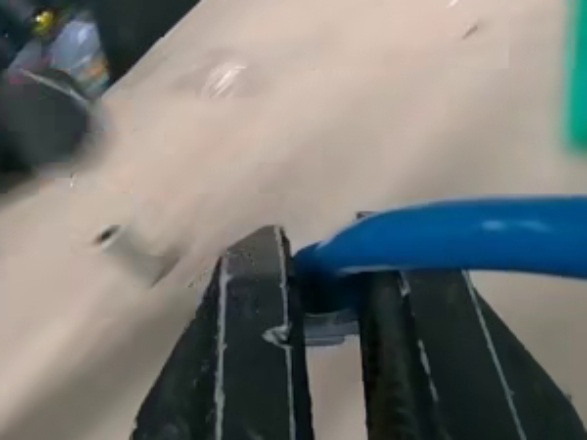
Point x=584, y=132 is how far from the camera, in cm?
Somewhere near 22.9 cm.
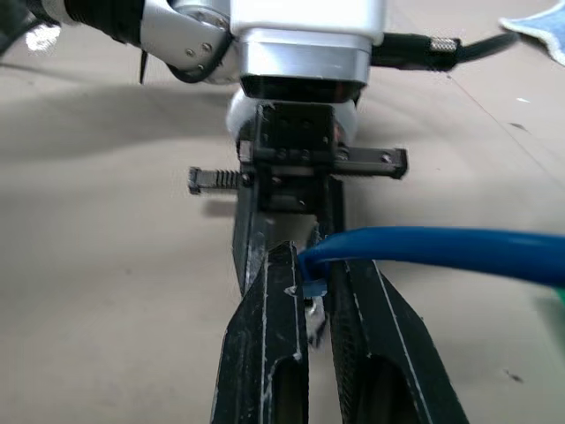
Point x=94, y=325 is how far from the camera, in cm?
Somewhere near 14.1 cm.
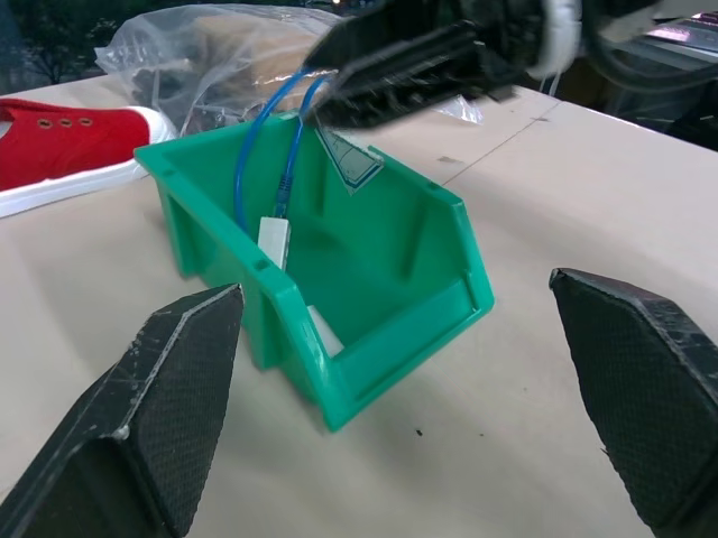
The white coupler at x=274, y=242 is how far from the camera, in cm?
Somewhere near 25.5 cm.
